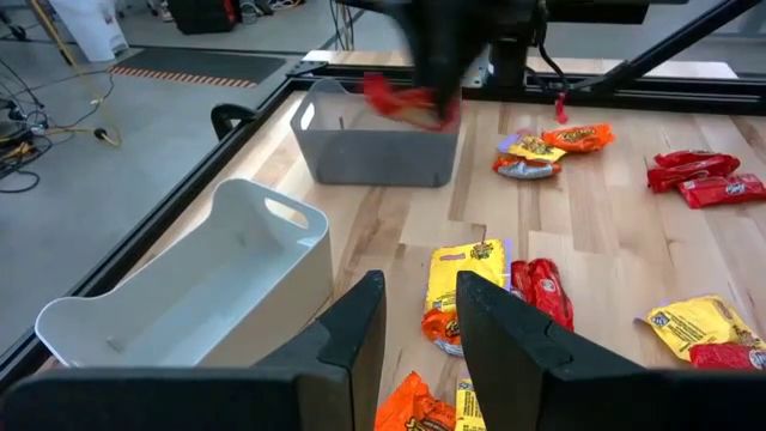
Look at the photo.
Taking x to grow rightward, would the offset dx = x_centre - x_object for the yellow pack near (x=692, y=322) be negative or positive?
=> negative
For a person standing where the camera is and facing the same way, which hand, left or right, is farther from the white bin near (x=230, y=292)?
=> right
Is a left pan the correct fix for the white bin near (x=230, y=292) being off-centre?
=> yes
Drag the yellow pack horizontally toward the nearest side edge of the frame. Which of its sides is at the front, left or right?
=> right
